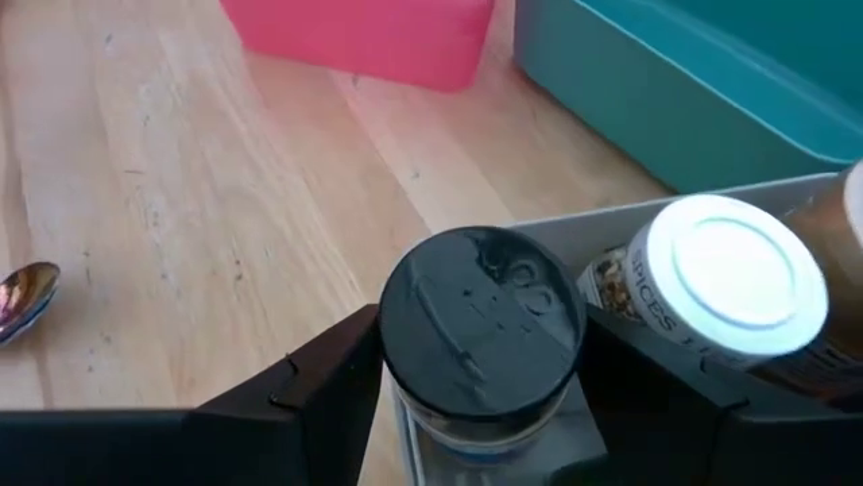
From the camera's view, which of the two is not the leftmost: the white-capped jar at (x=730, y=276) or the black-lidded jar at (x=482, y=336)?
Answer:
The white-capped jar
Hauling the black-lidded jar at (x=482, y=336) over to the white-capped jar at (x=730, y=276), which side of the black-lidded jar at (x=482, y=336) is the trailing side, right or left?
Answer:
Left
